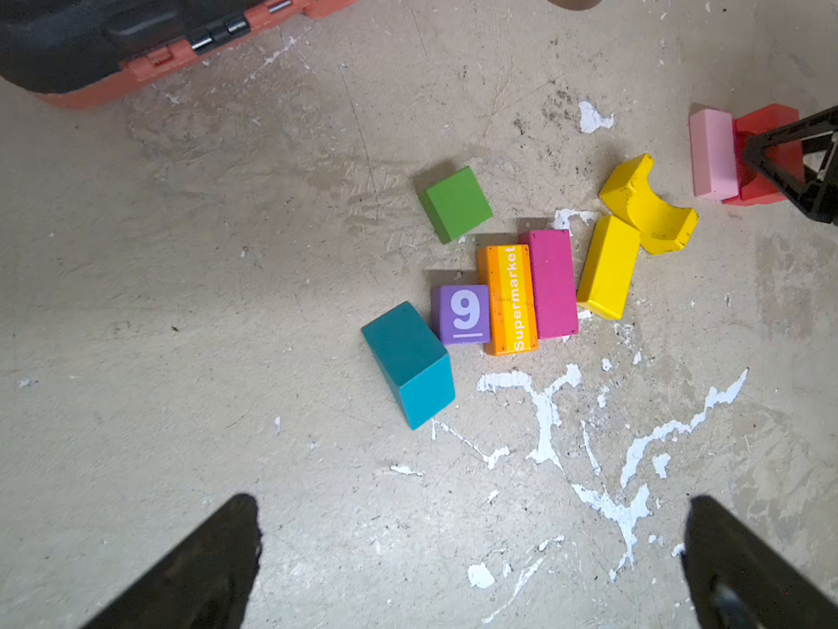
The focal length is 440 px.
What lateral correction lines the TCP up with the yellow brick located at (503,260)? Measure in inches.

right 0.8

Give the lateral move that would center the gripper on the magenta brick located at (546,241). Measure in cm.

right 4.7

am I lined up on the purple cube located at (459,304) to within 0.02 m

no

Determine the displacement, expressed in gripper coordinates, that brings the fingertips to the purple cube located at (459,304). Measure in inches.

left 0.2, down 1.3 and forward 5.7

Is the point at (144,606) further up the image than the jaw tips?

no

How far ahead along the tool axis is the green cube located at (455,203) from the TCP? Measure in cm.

17.1

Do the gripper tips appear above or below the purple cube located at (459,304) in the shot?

below

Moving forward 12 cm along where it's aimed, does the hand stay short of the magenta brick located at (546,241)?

yes

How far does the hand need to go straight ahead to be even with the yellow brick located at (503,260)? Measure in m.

0.167

